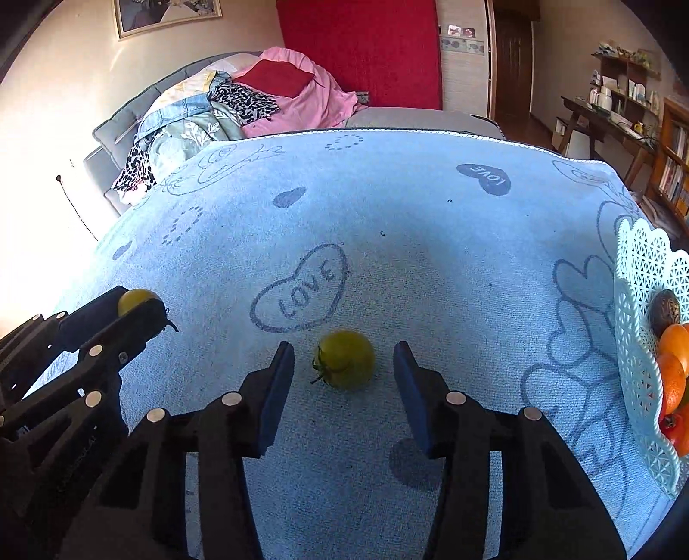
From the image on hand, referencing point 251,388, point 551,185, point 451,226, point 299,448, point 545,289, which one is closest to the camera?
point 251,388

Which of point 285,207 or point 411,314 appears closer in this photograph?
point 411,314

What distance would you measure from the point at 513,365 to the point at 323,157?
1.024 feet

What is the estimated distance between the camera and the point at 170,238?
25.0 cm

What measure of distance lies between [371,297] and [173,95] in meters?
1.393

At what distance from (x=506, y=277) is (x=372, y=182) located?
0.164 meters

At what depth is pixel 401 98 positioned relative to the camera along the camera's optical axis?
224.4cm

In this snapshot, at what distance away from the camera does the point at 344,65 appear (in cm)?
215.7

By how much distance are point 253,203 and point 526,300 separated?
261mm

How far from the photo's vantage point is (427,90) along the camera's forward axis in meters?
2.103

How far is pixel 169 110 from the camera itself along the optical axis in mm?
774

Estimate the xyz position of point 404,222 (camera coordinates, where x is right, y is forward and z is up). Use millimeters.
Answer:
(51, 208, 49)

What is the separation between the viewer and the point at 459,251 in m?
0.180

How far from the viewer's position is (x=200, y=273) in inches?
8.00

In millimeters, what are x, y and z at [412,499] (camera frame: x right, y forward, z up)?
(33, 88, -99)

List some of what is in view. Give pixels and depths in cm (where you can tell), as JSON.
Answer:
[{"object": "blue cloth", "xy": [388, 207], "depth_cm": 22.5}, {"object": "lemon", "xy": [136, 298], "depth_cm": 10.9}, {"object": "green tomato", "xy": [346, 365], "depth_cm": 11.9}, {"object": "pale lattice fruit basket", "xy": [642, 345]}]

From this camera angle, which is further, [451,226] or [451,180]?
[451,180]

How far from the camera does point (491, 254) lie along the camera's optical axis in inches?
6.82
